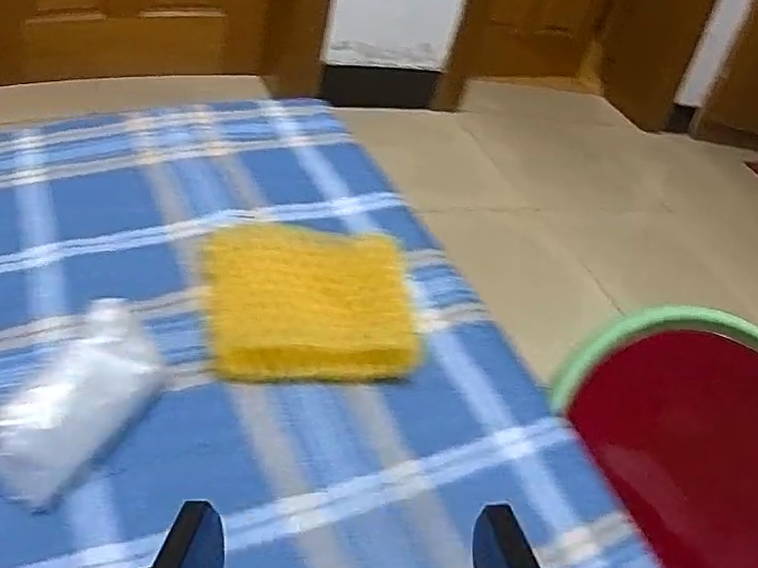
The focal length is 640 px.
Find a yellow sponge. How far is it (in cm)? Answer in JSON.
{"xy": [297, 302], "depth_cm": 24.7}
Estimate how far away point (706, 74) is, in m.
1.921
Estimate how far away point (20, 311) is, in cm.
23.7
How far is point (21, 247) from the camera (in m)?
0.261
